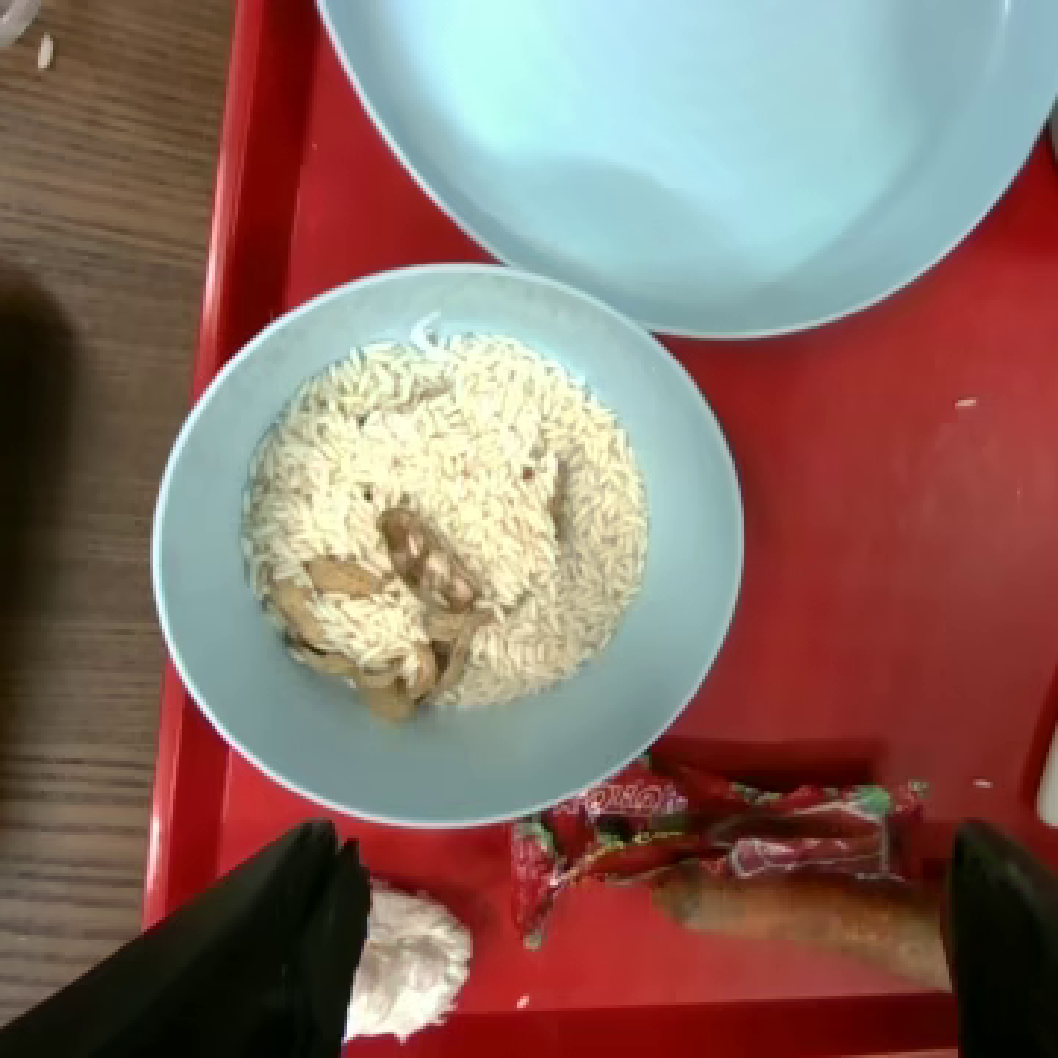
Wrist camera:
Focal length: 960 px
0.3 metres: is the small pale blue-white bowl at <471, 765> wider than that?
no
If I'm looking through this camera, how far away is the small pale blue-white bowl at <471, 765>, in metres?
0.224 metres
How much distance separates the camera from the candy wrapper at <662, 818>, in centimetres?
26.8 centimetres
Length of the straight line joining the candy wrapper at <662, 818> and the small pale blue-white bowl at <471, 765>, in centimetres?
6.8 centimetres
